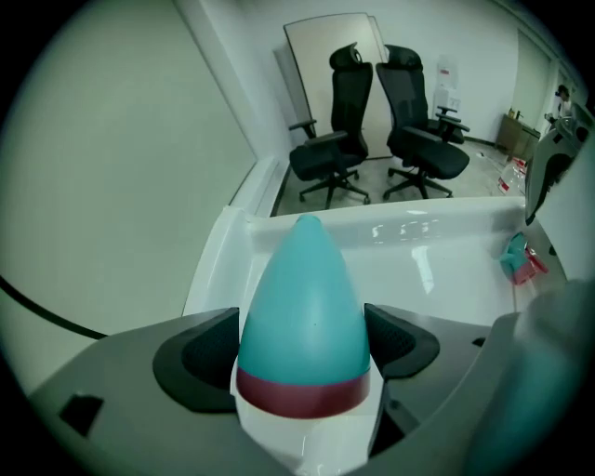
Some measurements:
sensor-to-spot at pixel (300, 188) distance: 1.6 meters
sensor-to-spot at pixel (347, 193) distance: 1.4 meters
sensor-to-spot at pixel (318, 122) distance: 1.5 meters
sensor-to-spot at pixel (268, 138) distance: 1.3 meters
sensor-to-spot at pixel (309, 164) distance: 1.0 meters
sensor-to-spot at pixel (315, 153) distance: 1.0 meters
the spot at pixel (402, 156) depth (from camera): 0.8 meters
